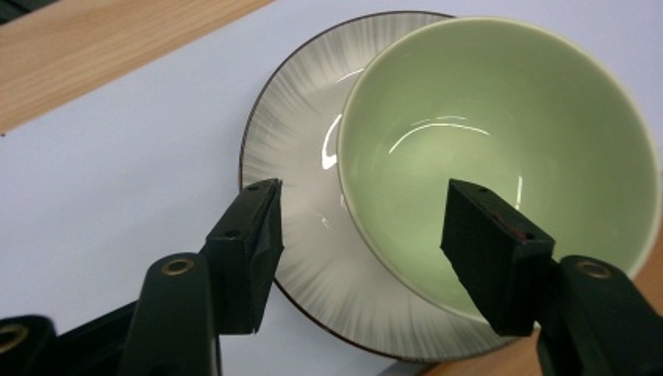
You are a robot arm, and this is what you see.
- lens-to-pale green bowl at <501, 157> distance: 7.7 inches
- farther from camera (the spot at pixel <240, 43> vs the grey ribbed plate at <305, 195>): the spot at pixel <240, 43>
- the spot at pixel <146, 196> depth value: 7.7 inches
- distance camera to the spot at pixel <180, 82>: 8.5 inches
- estimated 3D distance, the pale green bowl at <501, 157> to the spot at pixel <355, 295>: 4.5 inches
- the spot at pixel <405, 257> depth estimate: 7.2 inches
- distance camera to the spot at pixel <524, 132>: 7.3 inches
